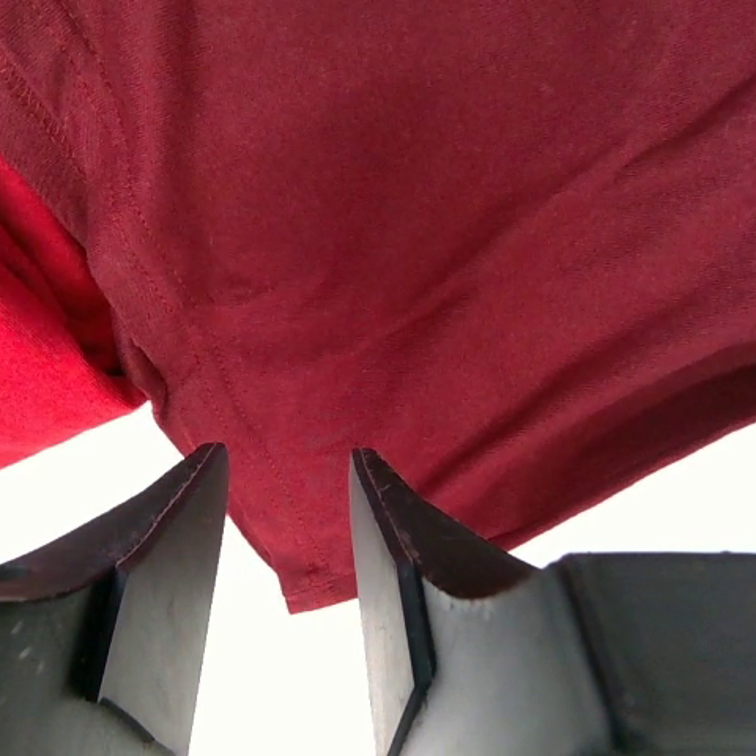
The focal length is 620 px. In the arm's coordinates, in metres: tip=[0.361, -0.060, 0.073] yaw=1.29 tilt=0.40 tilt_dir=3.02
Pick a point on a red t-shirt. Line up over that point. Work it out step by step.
Red t-shirt: at (496, 244)
Going straight down, the gripper lands at: (306, 361)
Offset right in the image ≈ 0.053 m
Offset up in the image ≈ 0.039 m
Image right, in the arm's axes = (cos(yaw), sin(yaw)) = (cos(1.29), sin(1.29)) = (0.277, 0.961)
Image up, in the arm's axes = (-sin(yaw), cos(yaw)) = (-0.961, 0.277)
Move = offset right · image right + offset up · image up = 0.053 · (0.277, 0.961) + 0.039 · (-0.961, 0.277) = (-0.023, 0.062) m
New position = tip + move = (0.361, -0.060) + (-0.023, 0.062) = (0.338, 0.002) m
Length of the move = √((-0.023)² + 0.062²) = 0.066 m
Lined up already (within 0.02 m)? 0.066 ≥ 0.02, so no
